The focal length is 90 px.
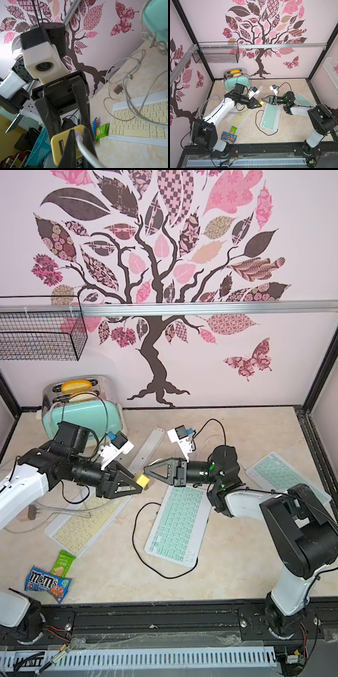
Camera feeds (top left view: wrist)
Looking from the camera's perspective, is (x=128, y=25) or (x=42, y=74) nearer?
(x=42, y=74)

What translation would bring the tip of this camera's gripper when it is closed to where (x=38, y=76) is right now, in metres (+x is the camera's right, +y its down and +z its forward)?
(-0.051, -0.057, 0.017)

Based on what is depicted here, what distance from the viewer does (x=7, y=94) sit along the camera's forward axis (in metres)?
0.338

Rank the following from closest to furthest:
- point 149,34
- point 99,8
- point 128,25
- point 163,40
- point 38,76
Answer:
point 38,76
point 149,34
point 163,40
point 99,8
point 128,25

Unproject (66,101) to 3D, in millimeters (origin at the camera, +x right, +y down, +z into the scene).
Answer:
(-34, 31, 178)

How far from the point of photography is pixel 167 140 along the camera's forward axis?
0.247 meters

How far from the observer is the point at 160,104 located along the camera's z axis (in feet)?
1.003

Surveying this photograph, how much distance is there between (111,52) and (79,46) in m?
0.221

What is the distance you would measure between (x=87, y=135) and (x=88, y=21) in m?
0.640

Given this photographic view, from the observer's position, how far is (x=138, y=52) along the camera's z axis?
570 mm

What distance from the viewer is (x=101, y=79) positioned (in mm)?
733

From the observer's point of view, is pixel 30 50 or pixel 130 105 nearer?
pixel 30 50

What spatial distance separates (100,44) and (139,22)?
0.254 meters

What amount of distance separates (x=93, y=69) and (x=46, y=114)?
0.596 meters

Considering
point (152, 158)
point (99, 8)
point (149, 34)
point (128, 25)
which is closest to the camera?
point (152, 158)

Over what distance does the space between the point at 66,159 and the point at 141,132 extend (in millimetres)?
315

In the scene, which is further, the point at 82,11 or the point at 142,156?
the point at 82,11

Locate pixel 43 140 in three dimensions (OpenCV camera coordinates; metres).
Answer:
(-0.314, 0.404, 0.714)

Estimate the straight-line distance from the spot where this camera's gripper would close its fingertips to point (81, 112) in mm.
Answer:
38

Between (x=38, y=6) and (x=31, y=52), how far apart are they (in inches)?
21.62

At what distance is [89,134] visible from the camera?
87 mm

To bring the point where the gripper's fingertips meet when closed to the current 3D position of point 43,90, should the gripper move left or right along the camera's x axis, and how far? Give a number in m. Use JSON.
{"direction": "left", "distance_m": 0.060}

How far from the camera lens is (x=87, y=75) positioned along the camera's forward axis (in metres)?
0.718

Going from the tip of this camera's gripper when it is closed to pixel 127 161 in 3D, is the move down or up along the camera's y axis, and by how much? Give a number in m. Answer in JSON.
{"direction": "down", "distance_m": 0.162}

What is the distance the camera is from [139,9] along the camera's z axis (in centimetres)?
56.5

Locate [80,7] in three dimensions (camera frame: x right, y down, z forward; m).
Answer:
(-0.025, -0.425, 0.549)

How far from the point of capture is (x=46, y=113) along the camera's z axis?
136 millimetres
